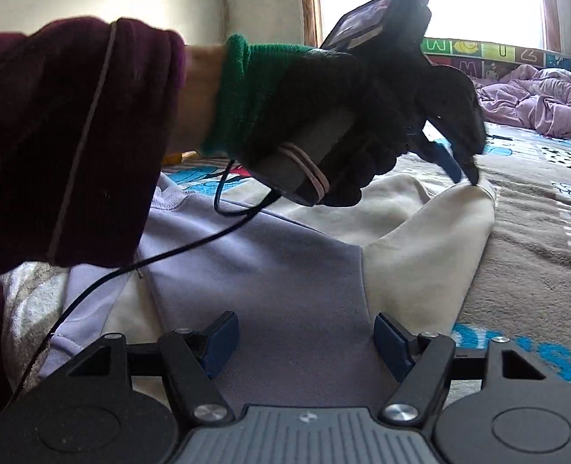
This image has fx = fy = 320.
Determine the distance from point [449, 75] to point [439, 9]. Give it in cm.
178 centimeters

Which is the more distant of point [439, 9] and point [365, 230]?
Point [439, 9]

Which one is more distant from the lens: point [302, 320] or point [245, 399]?
Point [302, 320]

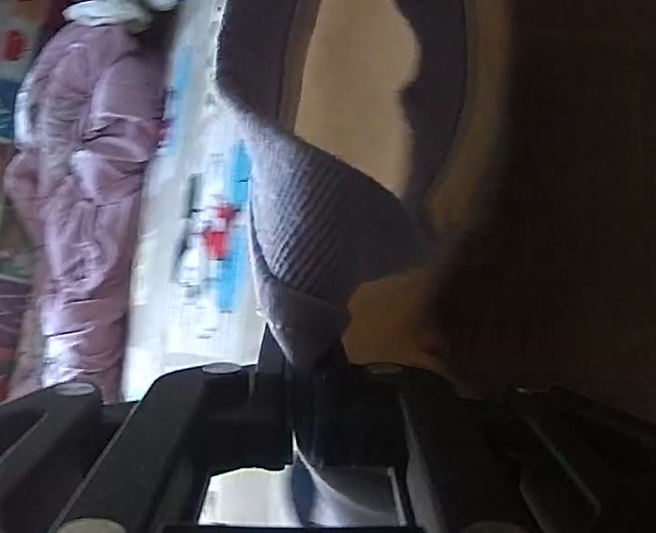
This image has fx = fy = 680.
Determine the distance from point [515, 437] to point [146, 213]. Give it in cm.
115 centimeters

Which is the more distant of point [184, 258] and point [93, 16]?
Point [93, 16]

Which one is more distant from the lens: point [607, 436] or point [146, 213]?
Point [146, 213]

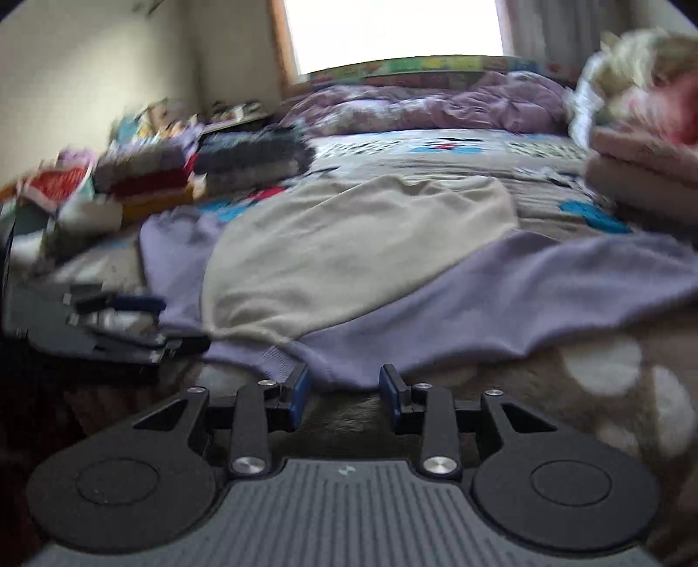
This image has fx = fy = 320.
Determine the distance from point [127, 73] to point [413, 256]. Give it in cm.
233 centimeters

Which is the more distant of point [413, 256] and point [610, 391]?
Point [413, 256]

Which one is more distant from the lens: point [584, 271] or point [223, 253]?
Point [223, 253]

